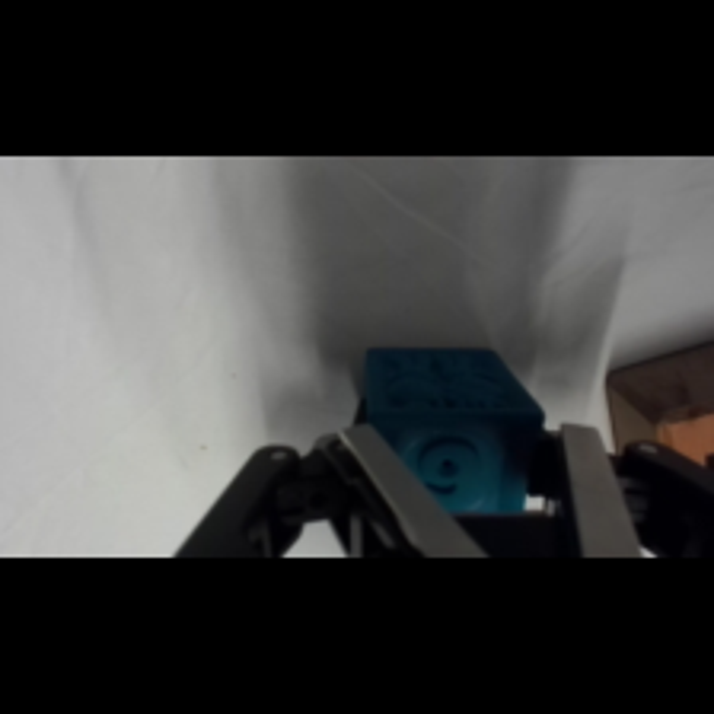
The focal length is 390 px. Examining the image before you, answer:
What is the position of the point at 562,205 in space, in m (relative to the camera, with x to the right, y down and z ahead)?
(0.075, -0.058, 0.142)

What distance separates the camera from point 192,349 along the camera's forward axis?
17.0cm

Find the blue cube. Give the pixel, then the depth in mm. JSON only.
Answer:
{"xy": [438, 400], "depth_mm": 124}

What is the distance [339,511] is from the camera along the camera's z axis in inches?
4.06

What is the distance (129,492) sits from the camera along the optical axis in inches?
7.97

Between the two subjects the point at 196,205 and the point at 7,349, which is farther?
the point at 7,349

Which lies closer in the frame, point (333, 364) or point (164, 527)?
point (333, 364)

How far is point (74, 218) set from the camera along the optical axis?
15.1 cm

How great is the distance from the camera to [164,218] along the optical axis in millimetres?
149

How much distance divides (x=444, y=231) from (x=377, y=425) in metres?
0.080

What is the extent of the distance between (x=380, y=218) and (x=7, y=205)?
145 mm

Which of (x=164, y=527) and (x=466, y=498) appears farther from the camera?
(x=164, y=527)

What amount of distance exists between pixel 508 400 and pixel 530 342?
0.051 metres

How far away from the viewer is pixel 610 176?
138 mm

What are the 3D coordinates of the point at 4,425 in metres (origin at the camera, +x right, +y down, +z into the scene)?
(-0.174, 0.031, 0.189)

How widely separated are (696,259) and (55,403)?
0.925 ft

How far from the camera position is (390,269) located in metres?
0.153

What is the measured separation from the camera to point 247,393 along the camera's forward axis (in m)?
0.177

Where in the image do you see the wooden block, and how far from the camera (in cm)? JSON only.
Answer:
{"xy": [670, 406], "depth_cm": 14.0}
